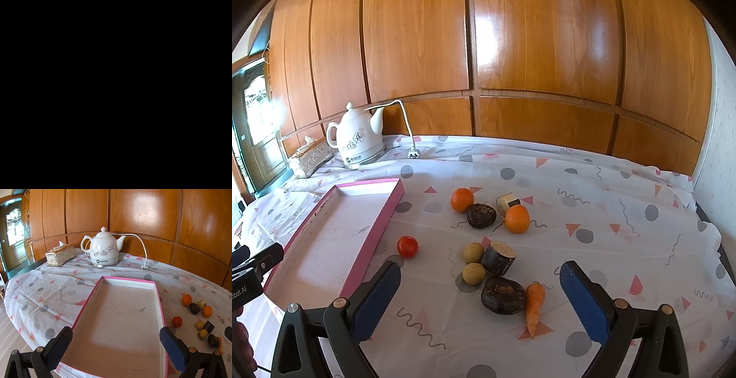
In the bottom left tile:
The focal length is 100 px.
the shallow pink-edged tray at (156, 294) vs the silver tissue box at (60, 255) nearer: The shallow pink-edged tray.
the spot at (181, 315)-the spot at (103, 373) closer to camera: The spot at (103, 373).
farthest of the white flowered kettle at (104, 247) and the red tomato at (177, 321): The white flowered kettle.
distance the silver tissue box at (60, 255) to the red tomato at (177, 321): 63.2 centimeters.
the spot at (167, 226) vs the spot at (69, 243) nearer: The spot at (167, 226).
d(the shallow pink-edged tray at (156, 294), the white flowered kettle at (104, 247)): 31.0 centimeters.
